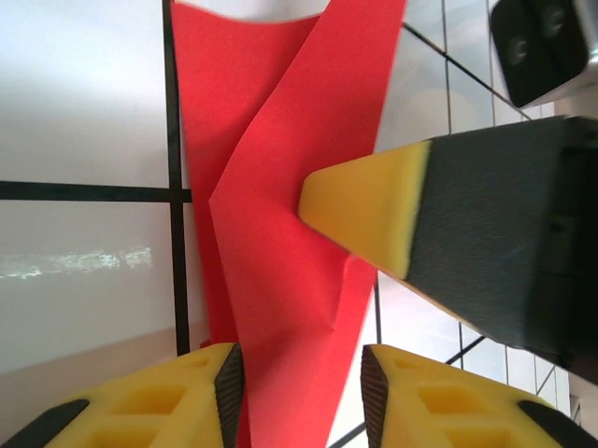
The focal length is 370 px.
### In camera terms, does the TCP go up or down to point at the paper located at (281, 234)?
Should be up.

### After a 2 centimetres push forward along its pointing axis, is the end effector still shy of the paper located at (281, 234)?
Yep.

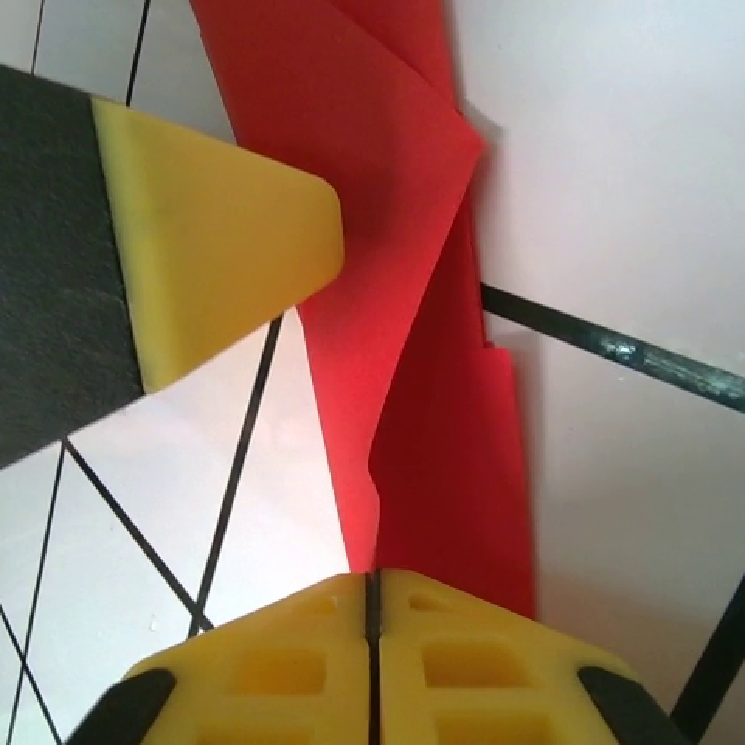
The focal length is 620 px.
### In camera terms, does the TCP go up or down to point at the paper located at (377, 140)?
Should be up.

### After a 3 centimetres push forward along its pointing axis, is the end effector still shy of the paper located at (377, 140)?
Yep.

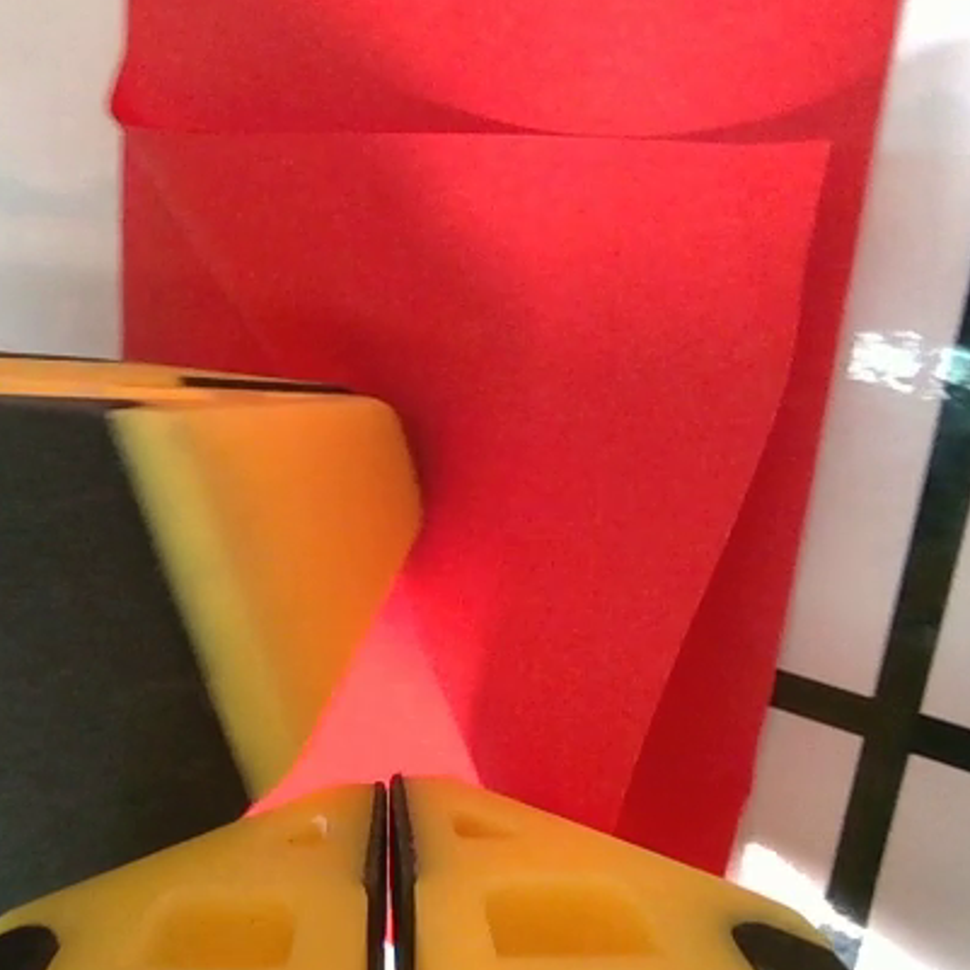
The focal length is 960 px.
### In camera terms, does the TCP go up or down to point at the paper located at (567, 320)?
Should be up.

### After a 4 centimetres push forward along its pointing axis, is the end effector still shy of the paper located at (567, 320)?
Nope.

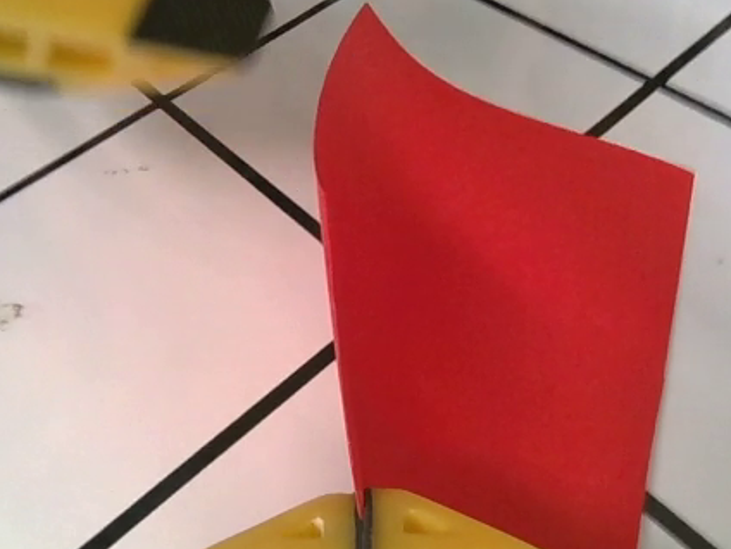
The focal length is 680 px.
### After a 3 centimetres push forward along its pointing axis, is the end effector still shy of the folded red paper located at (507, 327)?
Yep.

